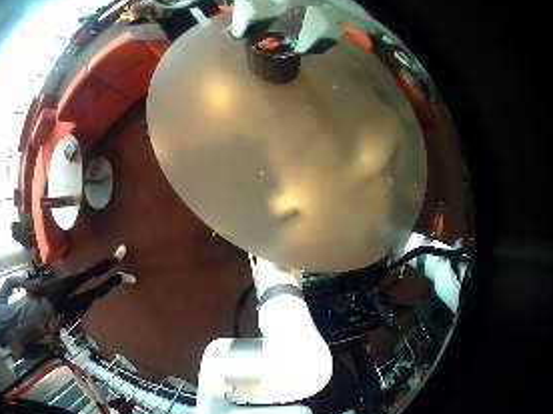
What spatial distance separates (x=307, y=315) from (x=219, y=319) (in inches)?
52.06

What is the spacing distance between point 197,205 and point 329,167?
298mm

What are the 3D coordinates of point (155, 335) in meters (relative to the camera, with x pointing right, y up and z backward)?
(-1.250, -1.563, -0.962)

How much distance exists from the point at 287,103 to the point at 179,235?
112.7 centimetres

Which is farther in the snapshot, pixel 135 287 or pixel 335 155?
pixel 135 287

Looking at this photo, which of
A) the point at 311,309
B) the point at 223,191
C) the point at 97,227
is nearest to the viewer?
the point at 223,191

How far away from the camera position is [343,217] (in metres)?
0.347

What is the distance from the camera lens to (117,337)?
32.66 inches

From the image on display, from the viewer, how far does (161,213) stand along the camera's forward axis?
954mm

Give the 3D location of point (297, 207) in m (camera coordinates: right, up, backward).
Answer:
(0.044, 0.000, -0.329)

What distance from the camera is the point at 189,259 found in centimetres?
101.0

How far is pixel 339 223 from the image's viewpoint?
34.6 cm

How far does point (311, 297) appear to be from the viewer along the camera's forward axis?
0.423 m

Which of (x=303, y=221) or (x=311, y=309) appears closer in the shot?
(x=303, y=221)

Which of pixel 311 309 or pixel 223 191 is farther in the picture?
pixel 311 309

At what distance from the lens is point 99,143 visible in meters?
0.768

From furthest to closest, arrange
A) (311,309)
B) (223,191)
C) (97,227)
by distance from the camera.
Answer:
(97,227), (311,309), (223,191)

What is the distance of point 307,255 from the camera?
34.0 centimetres

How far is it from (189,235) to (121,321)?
1807mm

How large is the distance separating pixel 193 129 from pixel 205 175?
4.52 inches

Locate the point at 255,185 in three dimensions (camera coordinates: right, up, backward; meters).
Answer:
(-0.041, 0.046, -0.313)

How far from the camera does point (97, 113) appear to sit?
592 millimetres

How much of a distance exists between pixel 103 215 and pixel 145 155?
0.840 metres
